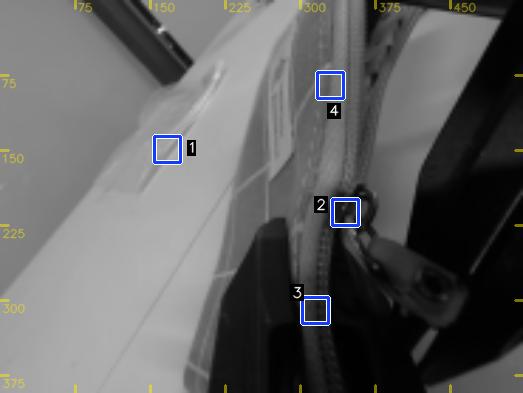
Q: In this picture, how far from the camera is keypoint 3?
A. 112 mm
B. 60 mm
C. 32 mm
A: B
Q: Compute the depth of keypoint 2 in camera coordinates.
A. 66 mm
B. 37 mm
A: A
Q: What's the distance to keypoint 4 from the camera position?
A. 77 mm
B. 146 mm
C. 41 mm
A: A
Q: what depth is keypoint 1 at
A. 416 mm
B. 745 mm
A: A
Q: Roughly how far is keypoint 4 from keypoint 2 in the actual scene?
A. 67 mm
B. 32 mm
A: B
